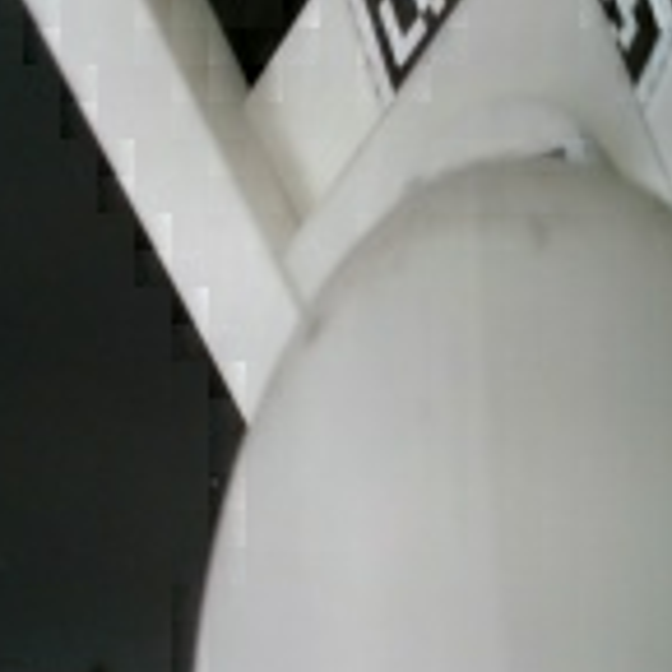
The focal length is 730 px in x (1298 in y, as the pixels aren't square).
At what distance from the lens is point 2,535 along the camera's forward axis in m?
0.230

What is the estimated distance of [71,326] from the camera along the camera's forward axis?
211mm

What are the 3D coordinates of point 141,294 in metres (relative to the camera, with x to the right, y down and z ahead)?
(-0.053, -0.006, 0.205)

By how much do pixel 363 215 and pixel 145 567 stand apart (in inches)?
5.03

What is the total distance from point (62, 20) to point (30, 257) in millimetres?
60

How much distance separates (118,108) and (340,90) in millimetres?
48

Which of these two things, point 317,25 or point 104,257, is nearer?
point 317,25

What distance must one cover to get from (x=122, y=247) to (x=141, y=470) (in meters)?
0.038

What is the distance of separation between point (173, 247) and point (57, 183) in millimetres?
51

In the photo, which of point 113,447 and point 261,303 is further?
point 113,447

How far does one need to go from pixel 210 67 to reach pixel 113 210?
0.044 metres

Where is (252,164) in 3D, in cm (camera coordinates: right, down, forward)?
(-1.9, -2.2, 17.2)

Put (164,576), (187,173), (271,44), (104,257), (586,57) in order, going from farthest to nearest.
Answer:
(164,576)
(104,257)
(271,44)
(187,173)
(586,57)

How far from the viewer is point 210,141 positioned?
0.161 metres

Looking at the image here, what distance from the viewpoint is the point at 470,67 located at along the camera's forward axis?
0.380ft

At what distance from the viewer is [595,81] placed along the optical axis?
0.114 m

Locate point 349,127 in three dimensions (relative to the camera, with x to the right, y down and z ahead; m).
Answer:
(0.003, -0.027, 0.172)

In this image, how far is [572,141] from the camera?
0.113 meters

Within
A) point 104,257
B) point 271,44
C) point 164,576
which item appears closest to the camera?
point 271,44

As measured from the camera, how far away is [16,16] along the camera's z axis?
19.2cm

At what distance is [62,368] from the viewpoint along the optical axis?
214 millimetres

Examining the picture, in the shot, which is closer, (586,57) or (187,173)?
(586,57)

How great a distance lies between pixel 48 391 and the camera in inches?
8.52
